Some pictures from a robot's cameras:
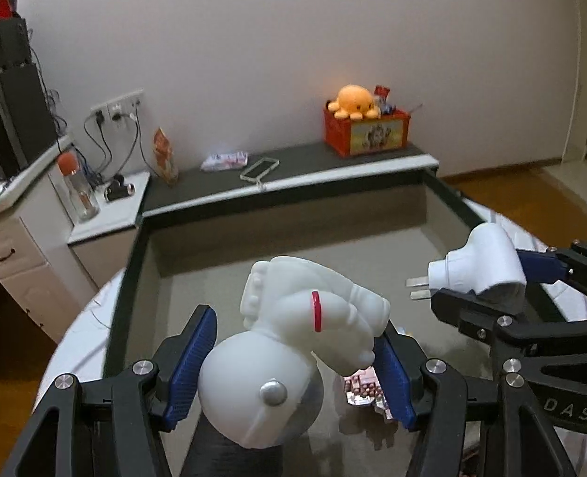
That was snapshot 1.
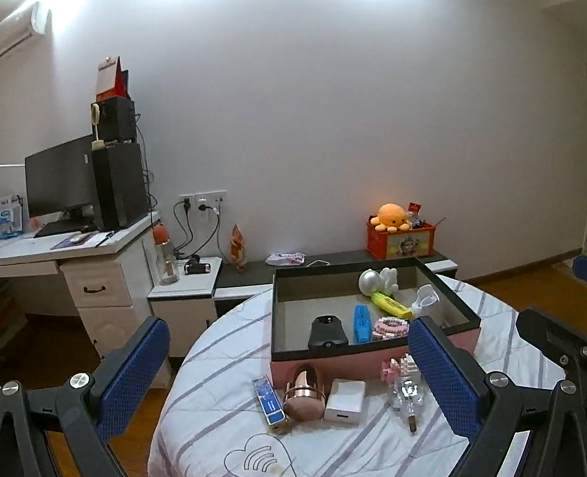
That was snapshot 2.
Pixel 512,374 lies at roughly two hundred sixty-one millimetres from the camera.
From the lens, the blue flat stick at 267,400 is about two hundred eighty-three millimetres away.
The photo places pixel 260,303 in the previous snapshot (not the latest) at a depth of ninety-two millimetres.
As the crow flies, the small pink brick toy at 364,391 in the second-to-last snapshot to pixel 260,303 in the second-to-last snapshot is ninety-one millimetres.
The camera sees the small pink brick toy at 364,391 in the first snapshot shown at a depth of one hundred thirty-eight millimetres.
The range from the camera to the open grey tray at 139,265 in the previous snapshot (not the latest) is two hundred six millimetres.
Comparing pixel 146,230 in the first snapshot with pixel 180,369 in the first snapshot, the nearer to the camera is pixel 180,369 in the first snapshot.
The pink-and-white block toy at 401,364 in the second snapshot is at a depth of two hundred ninety-eight millimetres.
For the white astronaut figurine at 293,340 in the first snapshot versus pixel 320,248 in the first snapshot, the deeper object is pixel 320,248 in the first snapshot.
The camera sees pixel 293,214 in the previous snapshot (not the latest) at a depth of two hundred fifty-seven millimetres.
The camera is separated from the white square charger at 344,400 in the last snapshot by two hundred sixty-nine millimetres.
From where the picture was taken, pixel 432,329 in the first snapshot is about one hundred eighty-seven millimetres away.
